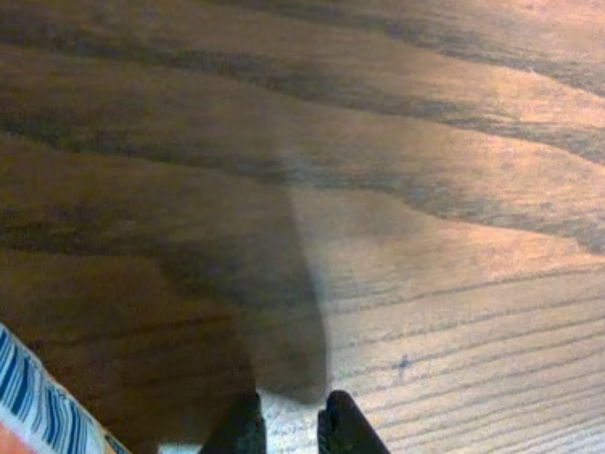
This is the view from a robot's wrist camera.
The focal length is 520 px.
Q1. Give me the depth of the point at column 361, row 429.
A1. 7.5 centimetres

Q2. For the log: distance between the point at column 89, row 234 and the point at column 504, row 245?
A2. 8.0 centimetres

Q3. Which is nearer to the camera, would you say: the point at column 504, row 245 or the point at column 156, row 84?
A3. the point at column 156, row 84

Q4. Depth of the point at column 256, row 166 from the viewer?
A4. 8.0 centimetres

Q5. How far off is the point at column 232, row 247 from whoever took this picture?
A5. 8.2 centimetres

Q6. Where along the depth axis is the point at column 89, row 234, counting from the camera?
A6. 7.2 centimetres

